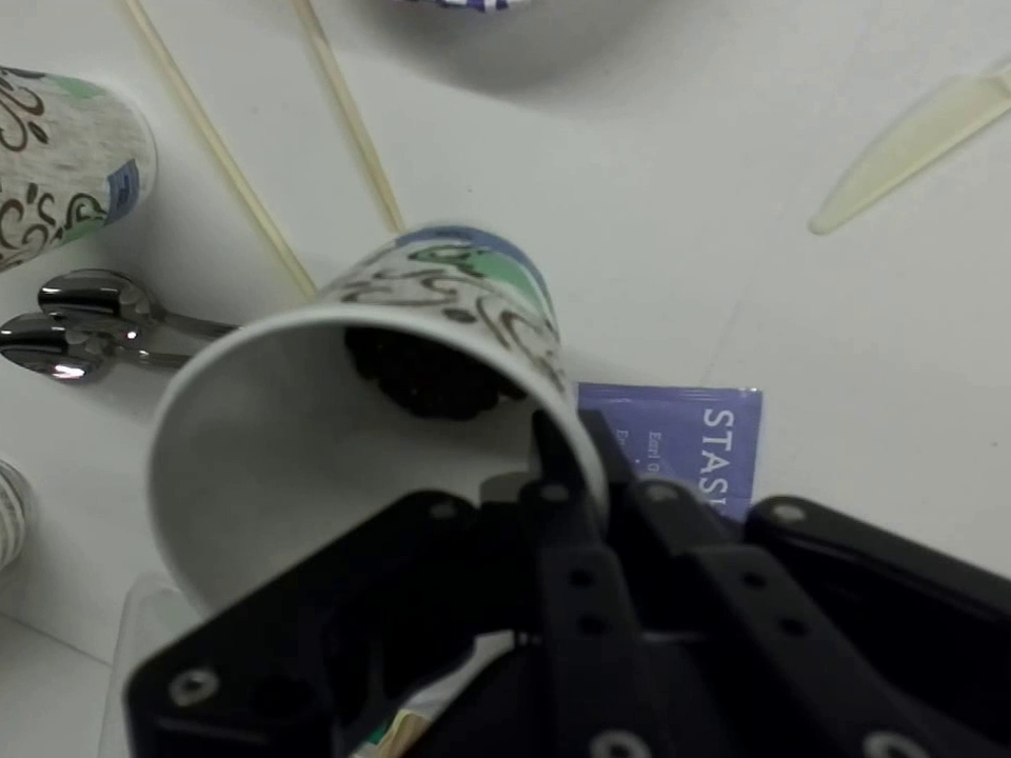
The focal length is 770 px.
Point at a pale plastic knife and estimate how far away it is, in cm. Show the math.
Location: (975, 98)
Edges: (933, 94), (964, 140)
Size in the image = √((964 - 933)² + (140 - 94)²) = 55 px
Real size ≈ 1.8 cm
Distance = focal length × real size / size in the image = 770 × 1.8 / 55 = 25.2 cm
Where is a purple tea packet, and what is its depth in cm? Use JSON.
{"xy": [685, 427], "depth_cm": 31.0}
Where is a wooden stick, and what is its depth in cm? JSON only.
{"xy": [156, 45], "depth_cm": 32.2}
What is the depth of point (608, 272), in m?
0.300
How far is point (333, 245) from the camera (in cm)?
33.1
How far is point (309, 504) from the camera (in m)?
0.203
